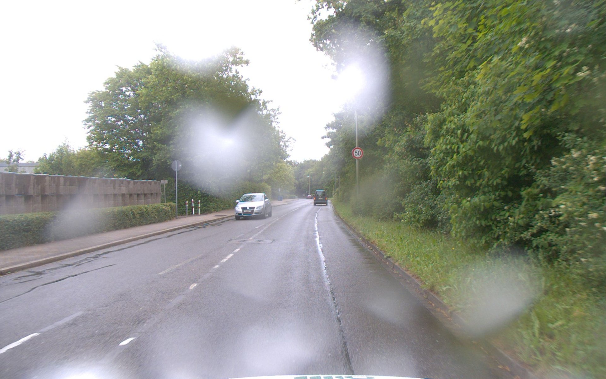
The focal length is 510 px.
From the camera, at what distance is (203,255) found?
12.4 metres

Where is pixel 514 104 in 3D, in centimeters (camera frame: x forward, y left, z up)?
(736, -299, 113)

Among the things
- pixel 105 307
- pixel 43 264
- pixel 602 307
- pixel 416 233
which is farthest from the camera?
pixel 416 233

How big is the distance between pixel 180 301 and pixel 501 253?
5.34 m

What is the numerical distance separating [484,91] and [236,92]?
31826 mm

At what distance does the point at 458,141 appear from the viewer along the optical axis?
8.79 meters

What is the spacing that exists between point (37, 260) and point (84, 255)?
67.5 inches

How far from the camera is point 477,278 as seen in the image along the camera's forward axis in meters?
7.17

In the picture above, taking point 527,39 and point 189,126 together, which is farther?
point 189,126

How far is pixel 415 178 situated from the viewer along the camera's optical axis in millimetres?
14653

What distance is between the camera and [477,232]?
8998 millimetres

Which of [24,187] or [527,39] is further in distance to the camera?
[24,187]

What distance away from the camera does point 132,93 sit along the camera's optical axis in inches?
1621

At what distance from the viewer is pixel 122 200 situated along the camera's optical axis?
78.4 feet

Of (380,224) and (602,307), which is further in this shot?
(380,224)

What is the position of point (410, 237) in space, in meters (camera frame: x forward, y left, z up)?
(12.28, -2.48, -1.18)

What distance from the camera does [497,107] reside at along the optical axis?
6.76 meters

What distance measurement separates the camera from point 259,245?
47.1 feet

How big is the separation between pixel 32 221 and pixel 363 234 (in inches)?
397

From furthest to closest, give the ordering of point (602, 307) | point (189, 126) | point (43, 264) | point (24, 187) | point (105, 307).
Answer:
point (189, 126) → point (24, 187) → point (43, 264) → point (105, 307) → point (602, 307)

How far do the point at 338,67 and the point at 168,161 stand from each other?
2389cm

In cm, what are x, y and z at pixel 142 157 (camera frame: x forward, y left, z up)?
(3798, 1230, 203)

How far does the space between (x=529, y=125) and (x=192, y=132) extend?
31.2m
